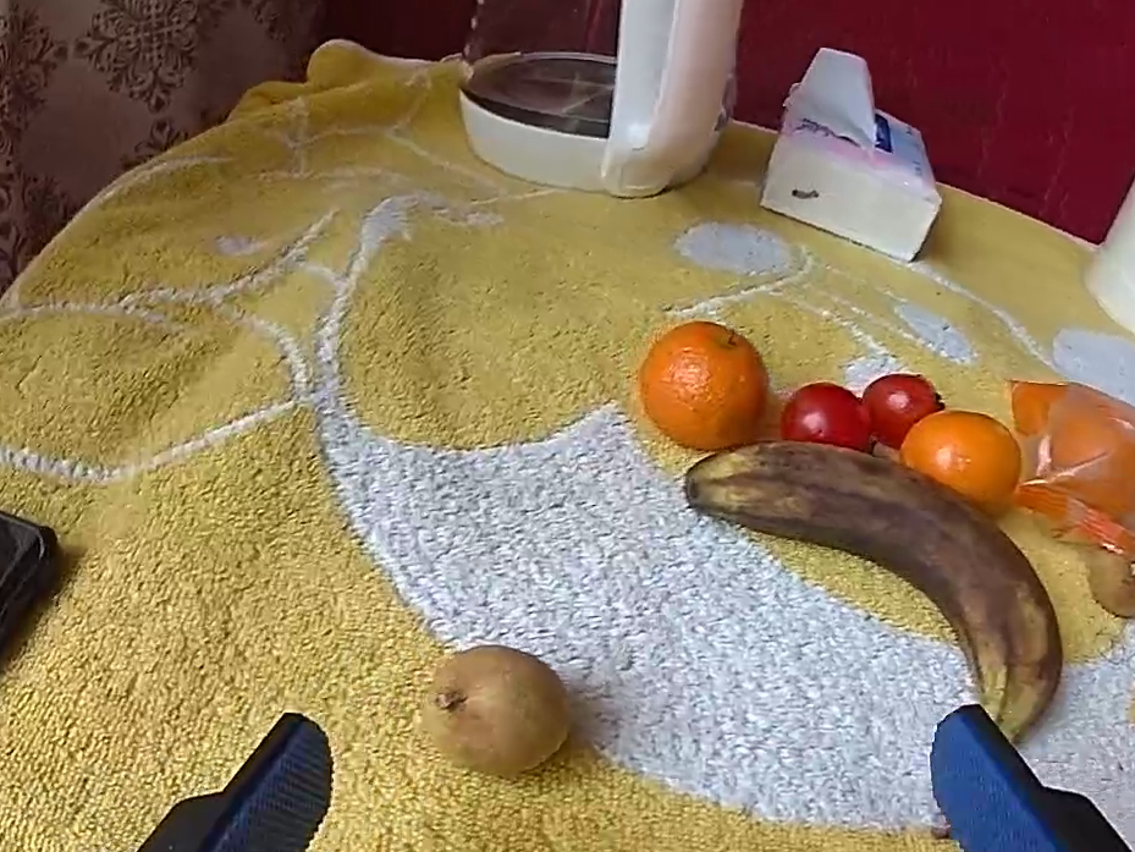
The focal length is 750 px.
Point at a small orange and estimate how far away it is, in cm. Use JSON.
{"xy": [701, 377], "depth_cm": 21.7}
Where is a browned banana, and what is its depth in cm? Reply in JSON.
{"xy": [858, 504], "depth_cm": 20.0}
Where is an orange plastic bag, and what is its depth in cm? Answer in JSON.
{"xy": [1102, 482], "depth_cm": 20.9}
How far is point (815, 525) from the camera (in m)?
0.202
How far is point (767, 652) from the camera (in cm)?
18.5
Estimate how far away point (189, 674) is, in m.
0.144
